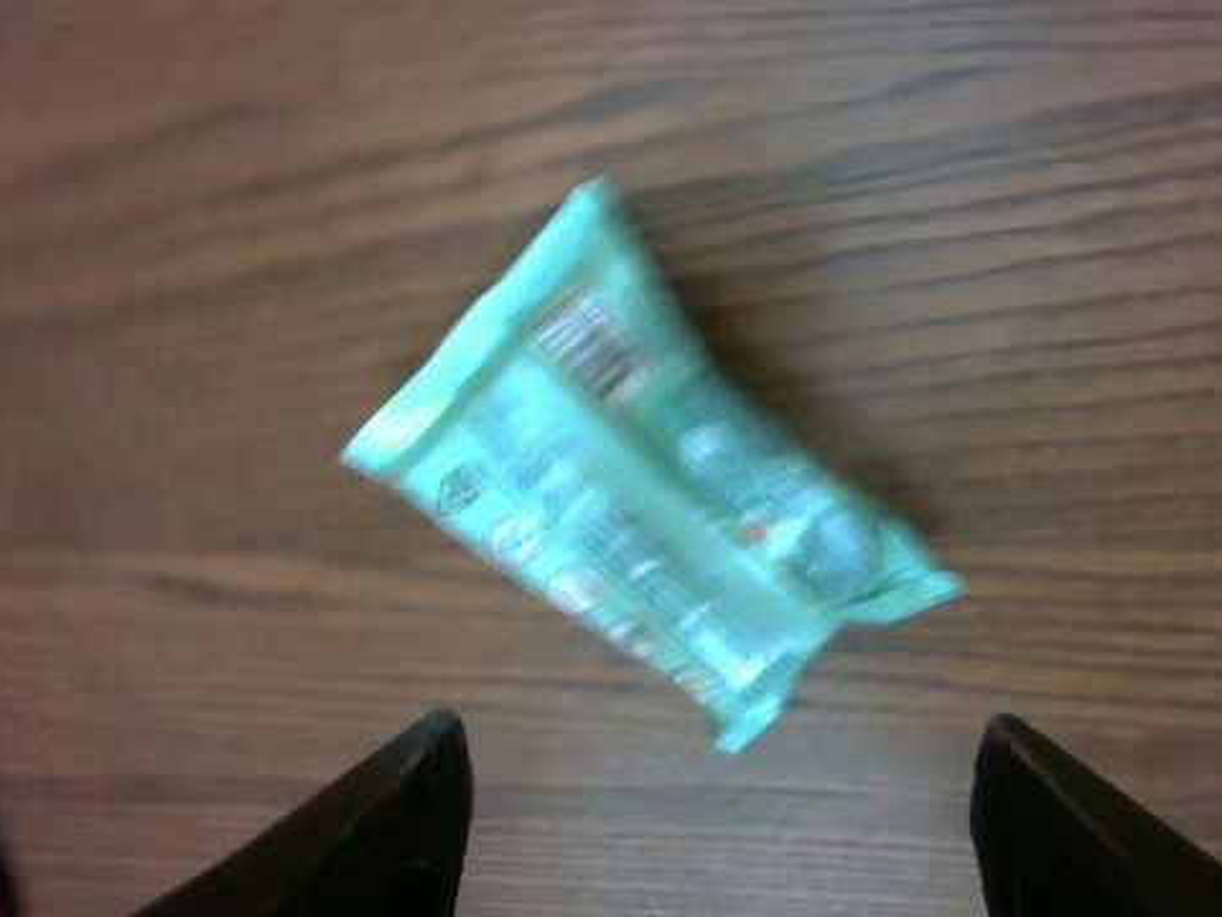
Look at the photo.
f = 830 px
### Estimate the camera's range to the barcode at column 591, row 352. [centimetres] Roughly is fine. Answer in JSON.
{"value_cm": 19}

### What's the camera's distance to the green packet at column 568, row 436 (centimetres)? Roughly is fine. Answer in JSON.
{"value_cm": 19}

